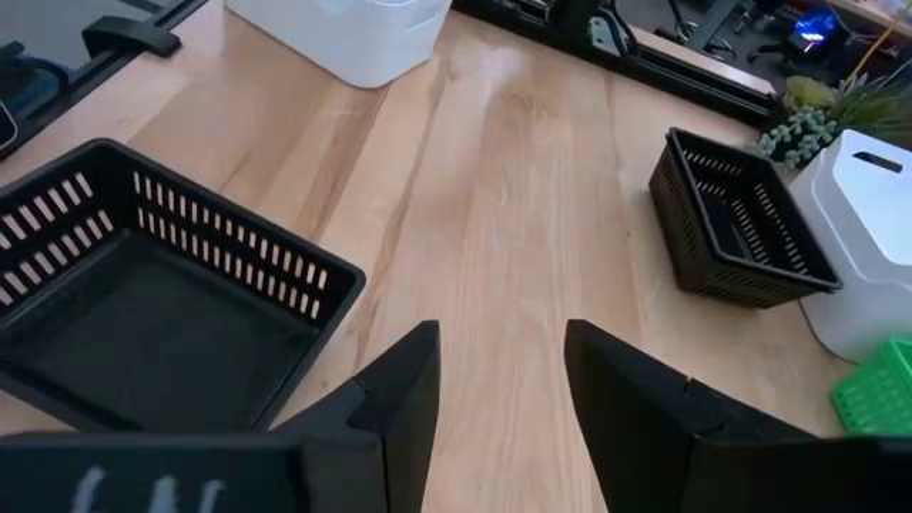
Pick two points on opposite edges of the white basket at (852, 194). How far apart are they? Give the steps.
True size: about 19.5 cm
Opposite edges: (851, 131), (851, 359)
Apparent size = 359 - 131 = 228 px
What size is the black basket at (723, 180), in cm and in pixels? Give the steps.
True size: about 16.2 cm
Opposite edges: (671, 131), (772, 305)
Apparent size = sqrt((772 - 671)^2 + (305 - 131)^2) = 201 px
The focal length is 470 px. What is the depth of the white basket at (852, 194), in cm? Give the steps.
Distance from the camera = focal length * true size / apparent size = 470 * 19.5 / 228 = 40.2 cm
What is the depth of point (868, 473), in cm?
3.7
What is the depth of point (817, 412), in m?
0.329
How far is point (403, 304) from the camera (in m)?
0.280
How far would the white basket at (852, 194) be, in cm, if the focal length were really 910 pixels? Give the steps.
Distance from the camera = focal length * true size / apparent size = 910 * 19.5 / 228 = 77.8 cm
